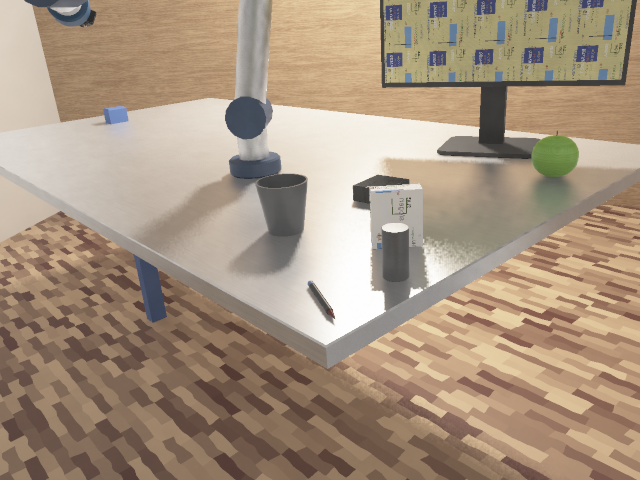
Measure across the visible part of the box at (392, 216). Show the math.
True size ≈ 7.3 cm
Opposite edges: (370, 217), (422, 215)
Apparent size = √((422 - 370)² + (217 - 215)²) = 52 px
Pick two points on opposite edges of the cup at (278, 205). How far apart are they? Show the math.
True size ≈ 6.8 cm
Opposite edges: (261, 205), (305, 205)
Apparent size = 305 - 261 = 44 px
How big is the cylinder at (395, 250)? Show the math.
True size ≈ 7.3 cm
Opposite edges: (395, 223), (395, 281)
Apparent size = 281 - 223 = 58 px
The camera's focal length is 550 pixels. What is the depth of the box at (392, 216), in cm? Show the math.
Distance = focal length · true size / apparent size = 550 · 7.3 / 52 = 77.2 cm
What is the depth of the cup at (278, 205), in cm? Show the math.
Distance = focal length · true size / apparent size = 550 · 6.8 / 44 = 85.0 cm
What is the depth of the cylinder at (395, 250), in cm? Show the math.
Distance = focal length · true size / apparent size = 550 · 7.3 / 58 = 69.2 cm
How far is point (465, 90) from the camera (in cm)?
320.5
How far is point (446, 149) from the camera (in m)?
1.28
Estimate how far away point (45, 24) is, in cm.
360.8
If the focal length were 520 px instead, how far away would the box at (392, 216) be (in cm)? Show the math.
Distance = focal length · true size / apparent size = 520 · 7.3 / 52 = 73.0 cm
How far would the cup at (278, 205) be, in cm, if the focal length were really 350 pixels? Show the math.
Distance = focal length · true size / apparent size = 350 · 6.8 / 44 = 54.1 cm
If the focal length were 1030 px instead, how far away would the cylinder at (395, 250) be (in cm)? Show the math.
Distance = focal length · true size / apparent size = 1030 · 7.3 / 58 = 129.6 cm
